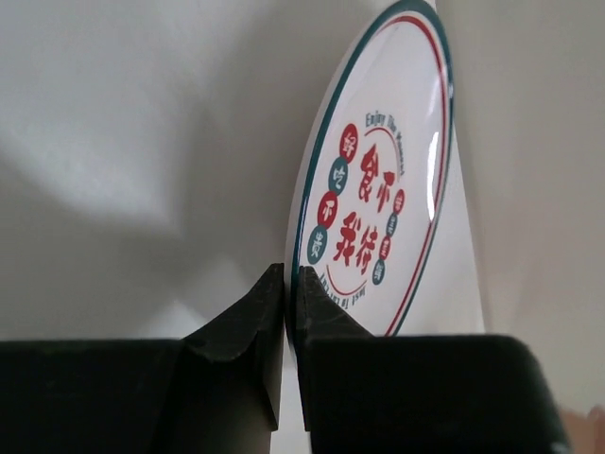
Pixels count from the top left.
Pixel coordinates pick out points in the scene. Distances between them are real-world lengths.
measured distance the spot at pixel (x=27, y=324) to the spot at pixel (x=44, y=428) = 3.6 inches.
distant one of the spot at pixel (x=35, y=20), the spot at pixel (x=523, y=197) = The spot at pixel (x=523, y=197).
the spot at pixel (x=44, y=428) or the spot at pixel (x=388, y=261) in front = The spot at pixel (x=44, y=428).
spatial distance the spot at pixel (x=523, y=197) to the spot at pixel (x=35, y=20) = 15.9 inches.
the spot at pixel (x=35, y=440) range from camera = 1.1 inches.
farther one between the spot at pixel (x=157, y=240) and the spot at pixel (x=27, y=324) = The spot at pixel (x=157, y=240).
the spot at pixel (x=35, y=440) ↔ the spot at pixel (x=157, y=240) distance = 4.1 inches.
